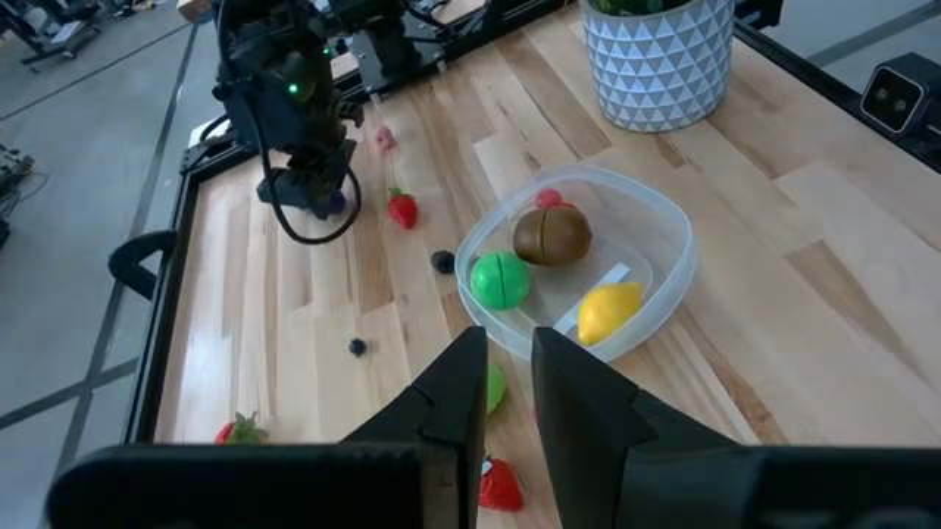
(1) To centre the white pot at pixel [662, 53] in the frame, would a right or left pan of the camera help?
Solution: right
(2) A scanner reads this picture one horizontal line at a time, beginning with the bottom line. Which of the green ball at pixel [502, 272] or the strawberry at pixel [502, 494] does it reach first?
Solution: the strawberry
